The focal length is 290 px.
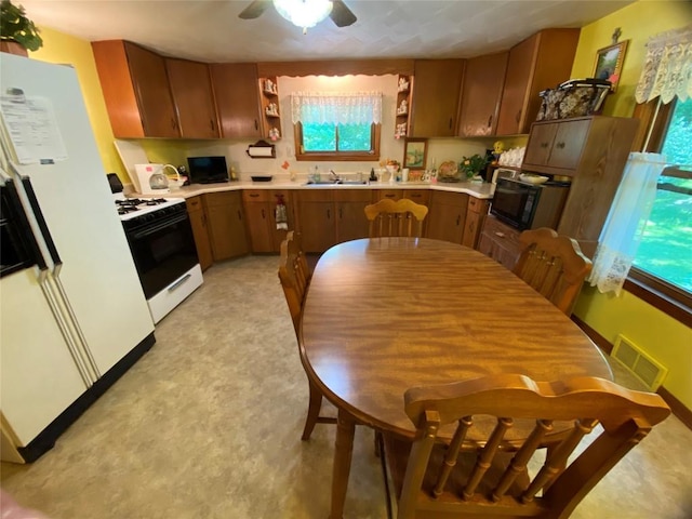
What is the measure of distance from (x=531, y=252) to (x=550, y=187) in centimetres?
87

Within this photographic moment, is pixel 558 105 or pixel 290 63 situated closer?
pixel 558 105

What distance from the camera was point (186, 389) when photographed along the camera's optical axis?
1745 mm

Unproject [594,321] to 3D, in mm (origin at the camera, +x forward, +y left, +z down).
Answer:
(2096, -1824, 457)

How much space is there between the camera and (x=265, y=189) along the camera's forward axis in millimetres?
3449

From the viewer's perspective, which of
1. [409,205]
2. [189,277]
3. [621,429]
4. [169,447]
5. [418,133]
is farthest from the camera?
[418,133]

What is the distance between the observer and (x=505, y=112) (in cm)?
284

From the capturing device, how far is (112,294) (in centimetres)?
175

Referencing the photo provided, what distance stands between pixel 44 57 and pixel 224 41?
1361mm

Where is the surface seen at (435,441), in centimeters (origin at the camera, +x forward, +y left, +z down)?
(63, -20, 40)

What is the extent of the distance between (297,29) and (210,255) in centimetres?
242

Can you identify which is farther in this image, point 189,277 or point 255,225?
point 255,225

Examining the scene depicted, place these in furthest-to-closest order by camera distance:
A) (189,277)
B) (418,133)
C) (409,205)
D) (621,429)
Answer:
(418,133) → (189,277) → (409,205) → (621,429)

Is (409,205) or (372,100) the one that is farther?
(372,100)

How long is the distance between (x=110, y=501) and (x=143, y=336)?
1.02 metres

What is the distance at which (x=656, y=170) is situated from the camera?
65.3 inches

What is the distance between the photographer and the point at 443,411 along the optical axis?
521 mm

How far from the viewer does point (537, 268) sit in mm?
1392

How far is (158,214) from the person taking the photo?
7.58 ft

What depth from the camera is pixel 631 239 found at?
1766 mm

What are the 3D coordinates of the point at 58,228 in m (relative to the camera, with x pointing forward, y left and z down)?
(1.43, 1.44, -0.15)

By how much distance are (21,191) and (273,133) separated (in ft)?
9.11

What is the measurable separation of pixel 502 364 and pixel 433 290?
452 millimetres
